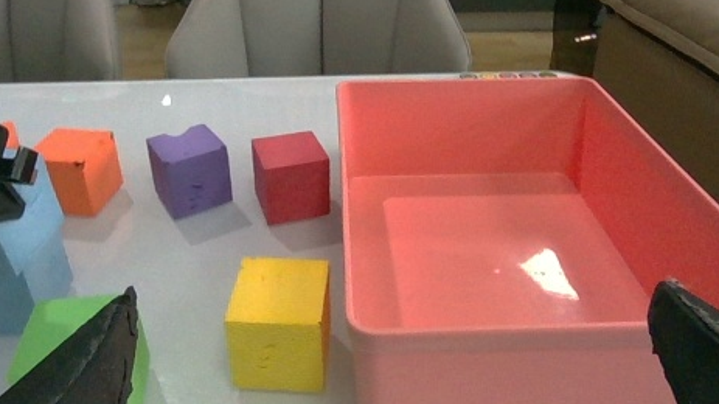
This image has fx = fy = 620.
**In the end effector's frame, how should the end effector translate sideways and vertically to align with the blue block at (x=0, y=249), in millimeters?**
left 221 millimeters, down 186 millimeters

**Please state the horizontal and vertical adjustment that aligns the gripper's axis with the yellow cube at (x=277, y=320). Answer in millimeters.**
left 33 millimeters, down 202 millimeters

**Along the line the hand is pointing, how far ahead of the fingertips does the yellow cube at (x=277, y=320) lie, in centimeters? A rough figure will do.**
about 20 centimeters

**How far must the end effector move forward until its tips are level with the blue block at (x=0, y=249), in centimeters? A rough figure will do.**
about 25 centimeters

